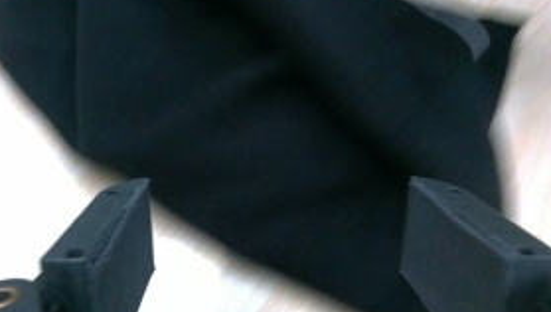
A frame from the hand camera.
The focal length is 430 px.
Q: Please give distance of point column 500, row 269 from point column 143, row 95. I need it in cm.
A: about 16.6cm
Q: Please give distance of point column 26, row 293 from point column 393, row 6. I need it in cm.
A: about 26.4cm
Q: Please give distance of point column 478, row 275 from point column 376, row 113. I need it in cm.
A: about 13.9cm
Q: Need depth of point column 393, row 6 from the camera. I need it in cm.
A: about 27.3cm
Q: Which of these is closer to the viewer: point column 376, row 113 or point column 478, row 275?
A: point column 478, row 275
Q: What is the depth value of point column 143, row 95 (cm)?
A: about 19.6cm
Q: What depth does the camera see point column 474, row 257 at (cm)?
A: about 7.8cm
